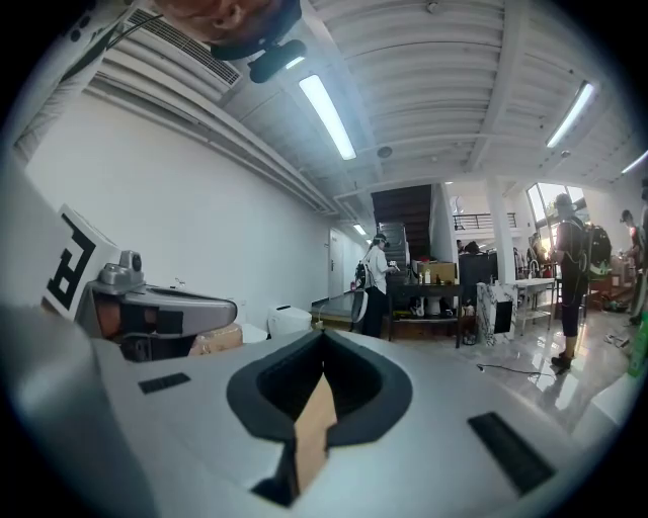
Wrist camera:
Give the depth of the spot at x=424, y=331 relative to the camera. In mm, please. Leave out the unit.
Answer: 1942
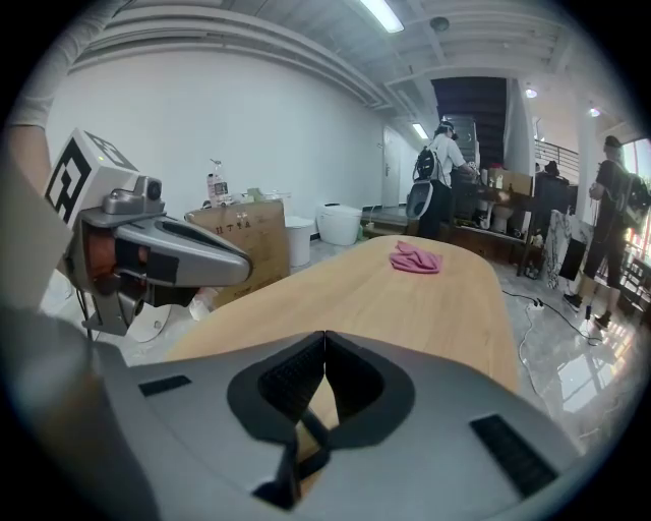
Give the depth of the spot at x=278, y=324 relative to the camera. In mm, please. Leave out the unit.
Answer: 242
